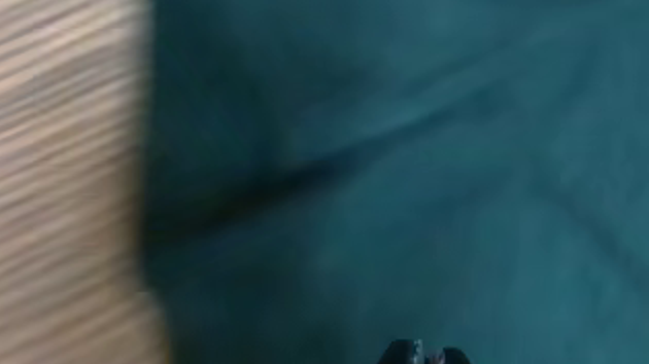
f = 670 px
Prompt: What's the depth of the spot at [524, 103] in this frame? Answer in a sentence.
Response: The spot at [524, 103] sits about 17.9cm away.

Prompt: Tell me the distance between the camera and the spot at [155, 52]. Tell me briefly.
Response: Estimated at 17.9cm.

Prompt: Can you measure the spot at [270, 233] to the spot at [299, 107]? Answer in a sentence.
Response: I get 3.4cm.

